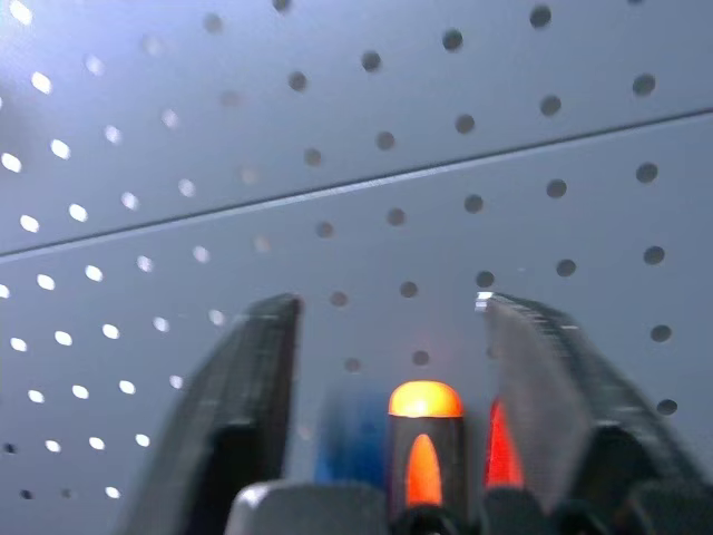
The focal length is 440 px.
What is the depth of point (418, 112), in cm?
13.7
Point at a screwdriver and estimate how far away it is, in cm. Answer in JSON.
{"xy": [427, 473], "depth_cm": 12.9}
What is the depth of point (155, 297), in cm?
16.0
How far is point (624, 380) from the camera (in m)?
0.070
